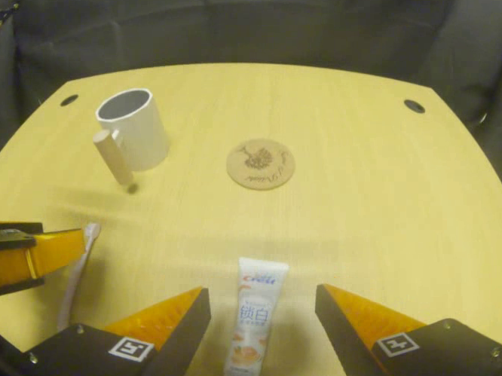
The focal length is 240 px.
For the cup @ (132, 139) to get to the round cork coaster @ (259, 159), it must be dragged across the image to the right.
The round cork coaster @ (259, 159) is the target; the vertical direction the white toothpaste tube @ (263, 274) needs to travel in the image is up.
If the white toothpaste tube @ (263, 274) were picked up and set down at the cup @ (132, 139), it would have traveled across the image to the left.
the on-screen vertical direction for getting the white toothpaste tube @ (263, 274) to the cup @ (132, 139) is up
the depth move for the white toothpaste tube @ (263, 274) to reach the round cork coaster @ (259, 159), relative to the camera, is farther
